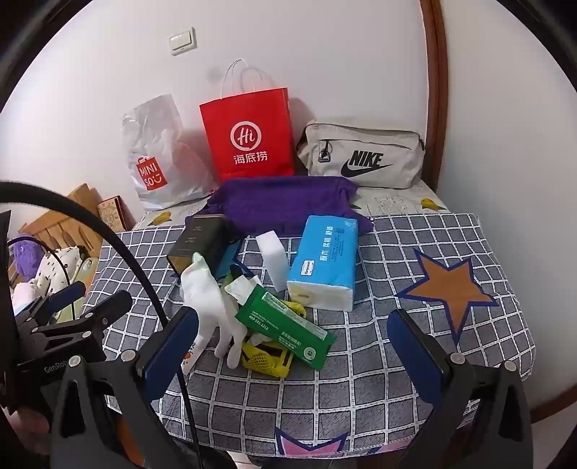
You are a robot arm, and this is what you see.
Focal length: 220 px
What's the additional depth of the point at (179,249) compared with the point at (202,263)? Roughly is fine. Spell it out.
seven centimetres
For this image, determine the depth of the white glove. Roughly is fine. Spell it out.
twenty-five centimetres
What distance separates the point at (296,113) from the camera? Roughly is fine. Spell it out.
sixty-one centimetres
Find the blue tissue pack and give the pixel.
(325,263)
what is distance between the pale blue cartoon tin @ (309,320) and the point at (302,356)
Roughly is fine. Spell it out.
can't see any pale blue cartoon tin
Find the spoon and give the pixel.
not in frame
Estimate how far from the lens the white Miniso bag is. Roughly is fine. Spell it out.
forty-eight centimetres
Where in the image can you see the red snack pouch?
not in frame
